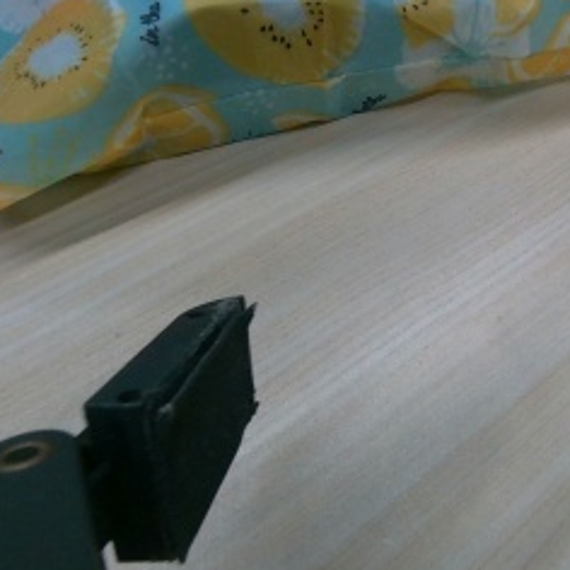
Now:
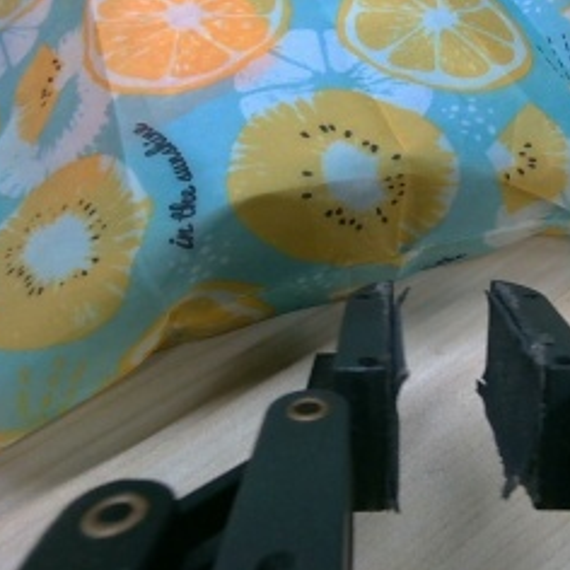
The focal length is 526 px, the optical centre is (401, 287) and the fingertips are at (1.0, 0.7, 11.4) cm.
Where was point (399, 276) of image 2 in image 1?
[330, 109]
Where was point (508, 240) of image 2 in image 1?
[418, 80]
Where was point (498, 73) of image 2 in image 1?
out of view
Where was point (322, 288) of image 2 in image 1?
[265, 108]
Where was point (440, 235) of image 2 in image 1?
[358, 64]
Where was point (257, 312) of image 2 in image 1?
[212, 124]
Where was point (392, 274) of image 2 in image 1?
[321, 101]
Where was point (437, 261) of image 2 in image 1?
[362, 101]
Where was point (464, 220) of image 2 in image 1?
[375, 51]
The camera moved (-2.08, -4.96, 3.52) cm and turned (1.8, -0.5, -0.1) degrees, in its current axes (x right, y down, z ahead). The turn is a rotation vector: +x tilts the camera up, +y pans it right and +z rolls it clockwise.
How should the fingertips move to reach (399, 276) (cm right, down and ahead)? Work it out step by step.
Same point in image 1: (330, 109)
Lens distortion: small
Without the rotation = (330, 109) rotated by (-1.8, 0.5, 0.1) degrees = (336, 127)
Disparity in y = 127 - 276 = -149 px
Pixels from centre = 127 - 287 = -160 px
Depth = (focal length × move down - pixels from centre × move ahead) / disparity = (526 × (-4.96) - (-160) × 3.52) / (-149) = (-2608.96 - (-563.2)) / (-149) = -2045.76 / (-149) = 13.7 cm
Right of the camera = (x - centre x) × depth / focal length = (399 - 401) × 13.7 / 526 = -0.1 cm
Down from the camera = (y - centre y) × depth / focal length = (276 - 287) × 13.7 / 526 = -0.3 cm
From the fingertips = (right, down, depth) - fingertips = (-0.1, -0.3, 13.7) - (1.0, 0.7, 11.4) = (-1.1, -1.0, 2.3) cm
Between the fingers? no
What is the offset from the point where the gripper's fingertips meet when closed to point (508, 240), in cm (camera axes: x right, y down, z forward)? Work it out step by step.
Same point in image 1: (418, 80)
Lens distortion: small
Without the rotation = (418, 80) rotated by (-1.8, 0.5, 0.1) degrees = (423, 99)
Disparity in y = 99 - 240 = -141 px
Pixels from centre = 99 - 287 = -188 px
Depth = (focal length × move down - pixels from centre × move ahead) / disparity = (526 × (-4.96) - (-188) × 3.52) / (-141) = (-2608.96 - (-661.76)) / (-141) = -1947.2 / (-141) = 13.8 cm
Right of the camera = (x - centre x) × depth / focal length = (508 - 401) × 13.8 / 526 = 2.8 cm
Down from the camera = (y - centre y) × depth / focal length = (240 - 287) × 13.8 / 526 = -1.2 cm
From the fingertips = (right, down, depth) - fingertips = (2.8, -1.2, 13.8) - (1.0, 0.7, 11.4) = (1.8, -1.9, 2.4) cm
Between the fingers? no
